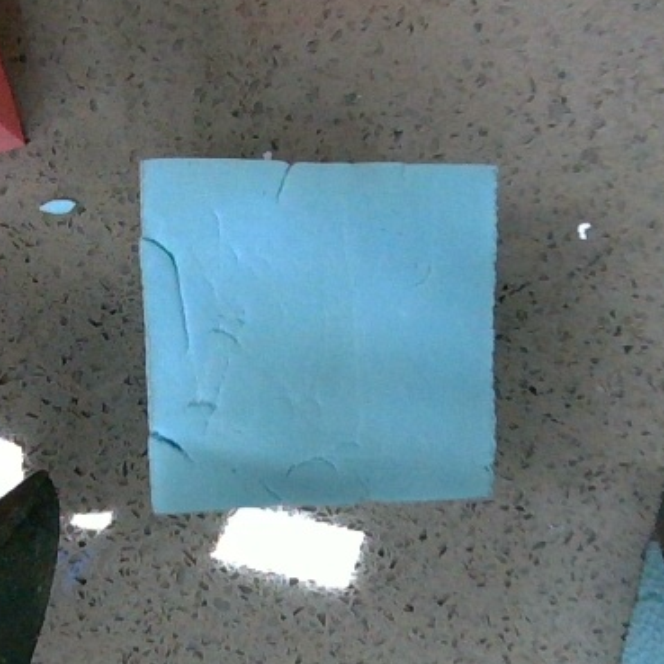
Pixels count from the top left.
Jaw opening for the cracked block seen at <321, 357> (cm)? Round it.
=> 6 centimeters
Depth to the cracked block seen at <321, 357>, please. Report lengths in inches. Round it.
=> 5 inches
